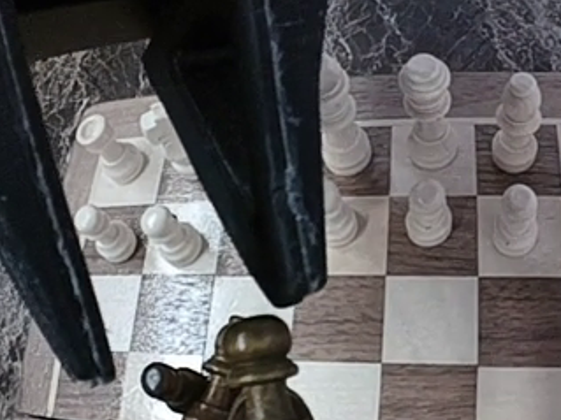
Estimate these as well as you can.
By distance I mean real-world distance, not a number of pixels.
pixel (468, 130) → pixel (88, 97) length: 20.0 centimetres
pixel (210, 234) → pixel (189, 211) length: 1.4 centimetres
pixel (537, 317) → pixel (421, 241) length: 4.5 centimetres
